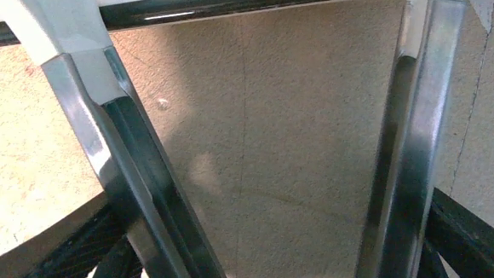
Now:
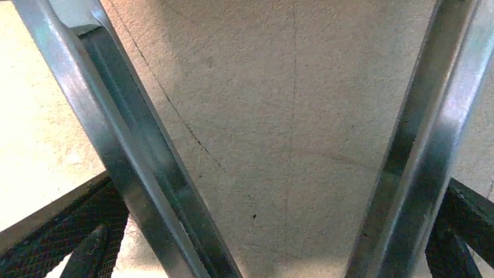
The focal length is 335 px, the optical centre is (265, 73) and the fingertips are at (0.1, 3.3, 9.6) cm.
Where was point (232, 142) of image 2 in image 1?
[186, 181]
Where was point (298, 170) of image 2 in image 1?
[248, 210]
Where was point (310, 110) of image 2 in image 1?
[259, 152]
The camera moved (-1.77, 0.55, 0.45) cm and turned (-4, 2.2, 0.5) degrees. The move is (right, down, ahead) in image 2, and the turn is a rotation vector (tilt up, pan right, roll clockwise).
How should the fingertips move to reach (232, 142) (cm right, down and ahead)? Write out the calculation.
Same point in image 1: (186, 181)
Lens distortion: small
Without the rotation = (186, 181) rotated by (4, -2.2, -0.5) degrees = (175, 157)
Shift in x = 175 - 232 = -57 px
Pixels from centre = 175 - 265 = -90 px
Depth = (focal length * move right - pixels from centre * move ahead) / shift = (335 * (-1.77) - (-90) * 0.45) / (-57) = (-592.95 - (-40.5)) / (-57) = -552.45 / (-57) = 9.7 cm
Right of the camera = (x - centre x) * depth / focal length = (232 - 265) * 9.7 / 335 = -1.0 cm
Down from the camera = (y - centre y) * depth / focal length = (142 - 73) * 9.7 / 335 = 2.0 cm
Offset = (right, down, depth) - fingertips = (-1.0, 2.0, 9.7) - (0.1, 3.3, 9.6) = (-1.1, -1.3, 0.1) cm
Would the fingertips close on that exact spot? maybe
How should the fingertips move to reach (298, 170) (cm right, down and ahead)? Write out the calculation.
Same point in image 1: (248, 210)
Lens distortion: small
Without the rotation = (248, 210) rotated by (4, -2.2, -0.5) degrees = (237, 184)
Shift in x = 237 - 298 = -61 px
Pixels from centre = 237 - 265 = -28 px
Depth = (focal length * move right - pixels from centre * move ahead) / shift = (335 * (-1.77) - (-28) * 0.45) / (-61) = (-592.95 - (-12.6)) / (-61) = -580.35 / (-61) = 9.5 cm
Right of the camera = (x - centre x) * depth / focal length = (298 - 265) * 9.5 / 335 = 0.9 cm
Down from the camera = (y - centre y) * depth / focal length = (170 - 73) * 9.5 / 335 = 2.8 cm
Offset = (right, down, depth) - fingertips = (0.9, 2.8, 9.5) - (0.1, 3.3, 9.6) = (0.8, -0.5, -0.1) cm
Would the fingertips close on that exact spot? yes
